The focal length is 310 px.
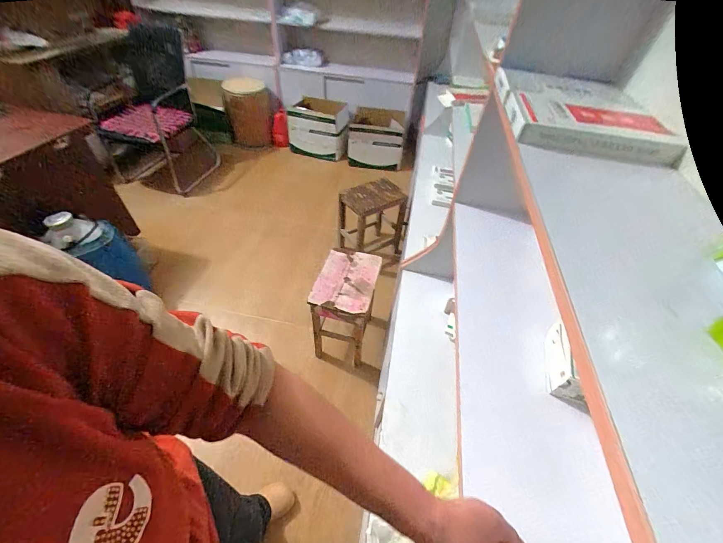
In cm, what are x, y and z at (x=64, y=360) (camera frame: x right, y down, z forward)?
(-18.0, 5.3, 18.7)

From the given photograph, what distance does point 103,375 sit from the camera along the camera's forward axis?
20.4 centimetres

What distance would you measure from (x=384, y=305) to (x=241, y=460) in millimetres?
1033

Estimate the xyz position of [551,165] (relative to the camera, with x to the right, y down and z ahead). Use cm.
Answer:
(28.4, -15.8, 46.3)

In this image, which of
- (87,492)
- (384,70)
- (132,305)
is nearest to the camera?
(87,492)

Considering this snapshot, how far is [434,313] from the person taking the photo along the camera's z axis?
104.2cm

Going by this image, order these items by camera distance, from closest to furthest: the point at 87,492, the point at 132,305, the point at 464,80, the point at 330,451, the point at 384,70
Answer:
the point at 87,492
the point at 132,305
the point at 330,451
the point at 464,80
the point at 384,70

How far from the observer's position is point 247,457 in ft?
3.461

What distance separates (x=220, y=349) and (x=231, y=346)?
13 millimetres

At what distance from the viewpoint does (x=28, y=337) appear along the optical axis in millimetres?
174

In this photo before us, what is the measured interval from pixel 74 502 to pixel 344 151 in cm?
239.3

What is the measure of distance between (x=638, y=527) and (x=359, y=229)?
5.653 ft

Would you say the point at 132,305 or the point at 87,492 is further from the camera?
the point at 132,305

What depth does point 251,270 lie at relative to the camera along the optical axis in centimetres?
209.8

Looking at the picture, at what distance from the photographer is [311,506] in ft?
3.373

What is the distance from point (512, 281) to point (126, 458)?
0.926m

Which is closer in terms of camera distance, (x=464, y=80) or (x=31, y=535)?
(x=31, y=535)

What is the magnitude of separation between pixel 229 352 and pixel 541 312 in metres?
0.853

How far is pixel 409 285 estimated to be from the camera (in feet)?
3.522

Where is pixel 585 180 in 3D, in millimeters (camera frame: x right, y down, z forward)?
(342, -139, 473)

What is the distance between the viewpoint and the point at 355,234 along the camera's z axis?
6.104 ft

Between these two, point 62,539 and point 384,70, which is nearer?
point 62,539

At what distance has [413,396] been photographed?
2.662 feet
